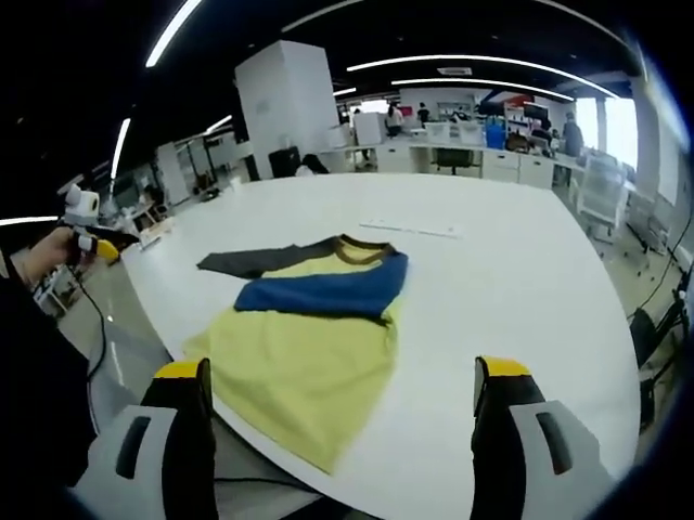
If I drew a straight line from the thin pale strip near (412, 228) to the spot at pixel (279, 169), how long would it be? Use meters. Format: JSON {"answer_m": 2.701}
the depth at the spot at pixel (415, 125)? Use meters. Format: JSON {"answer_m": 5.373}
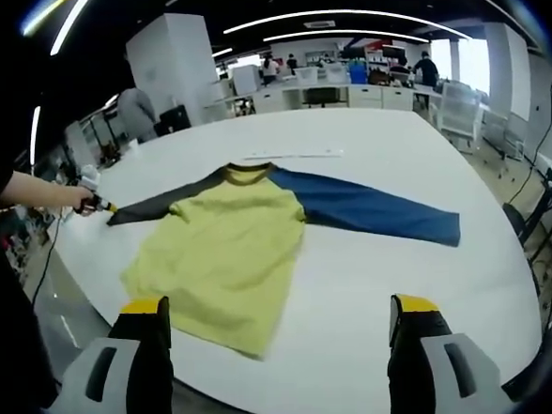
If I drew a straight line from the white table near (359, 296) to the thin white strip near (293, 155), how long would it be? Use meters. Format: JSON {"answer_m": 0.437}
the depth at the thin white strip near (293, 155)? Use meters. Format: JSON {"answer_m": 0.565}
